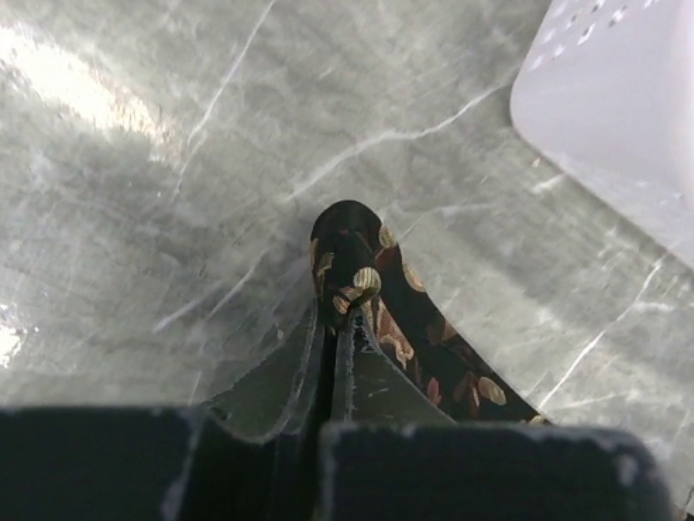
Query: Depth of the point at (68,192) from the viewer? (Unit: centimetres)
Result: 15.3 centimetres
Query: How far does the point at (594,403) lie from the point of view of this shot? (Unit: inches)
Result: 9.9 inches
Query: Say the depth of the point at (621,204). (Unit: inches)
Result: 7.9 inches
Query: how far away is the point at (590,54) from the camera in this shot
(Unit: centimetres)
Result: 14.8 centimetres
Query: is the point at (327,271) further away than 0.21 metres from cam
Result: no
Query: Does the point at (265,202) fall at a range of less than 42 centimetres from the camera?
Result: yes
